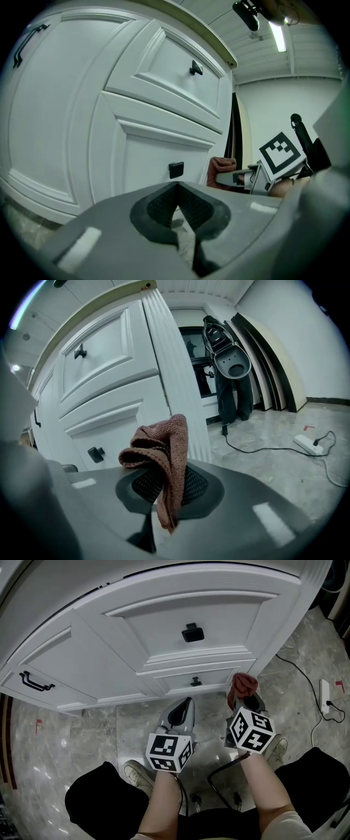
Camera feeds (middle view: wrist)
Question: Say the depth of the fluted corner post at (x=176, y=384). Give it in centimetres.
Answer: About 11.2cm.

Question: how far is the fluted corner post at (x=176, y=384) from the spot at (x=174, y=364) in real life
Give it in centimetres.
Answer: About 3.0cm.

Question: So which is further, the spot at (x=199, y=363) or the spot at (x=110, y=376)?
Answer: The spot at (x=199, y=363).

